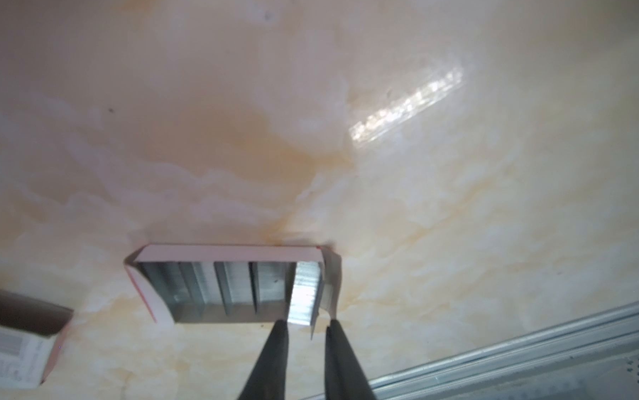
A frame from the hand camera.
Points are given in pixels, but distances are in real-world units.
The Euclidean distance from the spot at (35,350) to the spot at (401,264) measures 17.2 cm.
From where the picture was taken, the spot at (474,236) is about 10.6 cm away.
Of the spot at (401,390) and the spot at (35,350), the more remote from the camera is the spot at (401,390).
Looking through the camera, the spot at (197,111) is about 6.4 cm away.
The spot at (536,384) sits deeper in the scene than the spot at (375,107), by 14.5 cm.
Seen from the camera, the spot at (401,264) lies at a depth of 11.1 cm.
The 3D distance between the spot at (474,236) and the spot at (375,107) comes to 7.3 cm.
